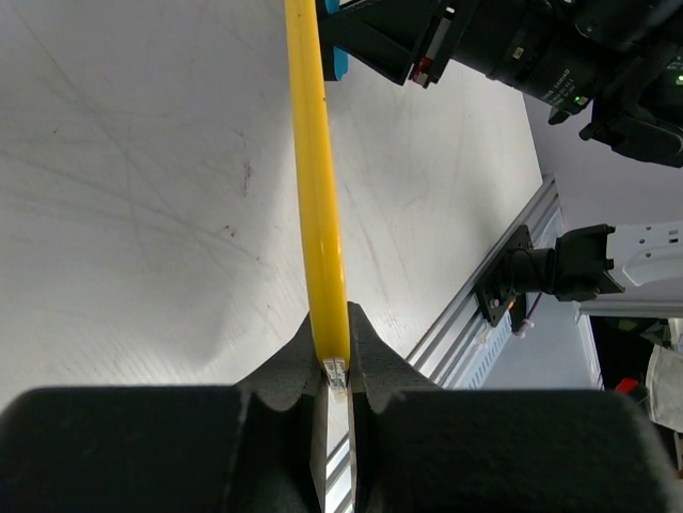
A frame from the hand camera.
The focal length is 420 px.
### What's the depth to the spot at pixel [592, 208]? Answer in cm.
about 81.0 centimetres

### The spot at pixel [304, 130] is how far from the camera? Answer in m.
about 0.069 metres

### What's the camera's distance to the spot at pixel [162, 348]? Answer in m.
about 0.257 metres

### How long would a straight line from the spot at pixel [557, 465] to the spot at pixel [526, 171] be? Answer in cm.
about 77.4 centimetres

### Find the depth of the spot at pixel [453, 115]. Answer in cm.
about 53.7 centimetres

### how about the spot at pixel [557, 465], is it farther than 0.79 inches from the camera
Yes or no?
yes

